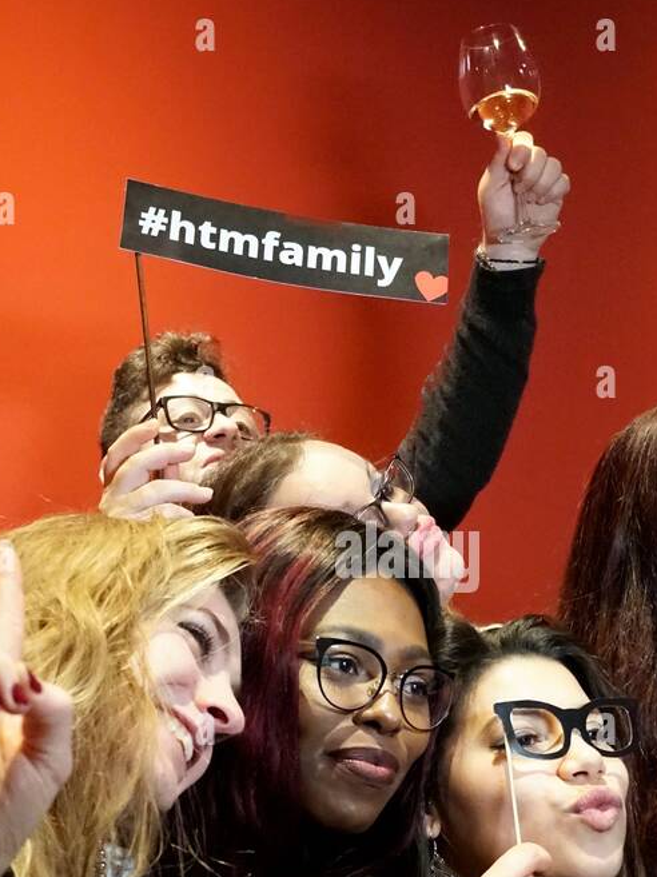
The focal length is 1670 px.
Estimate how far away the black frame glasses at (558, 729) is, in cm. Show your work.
Opposite edges: (503, 731), (634, 728)
True size ≈ 13.9 cm
Size in pixels = √((634 − 503)² + (731 − 728)²) = 131 px
Distance from the camera = focal length × true size ÷ size in pixels = 1670 × 13.9 ÷ 131 = 177.2 cm
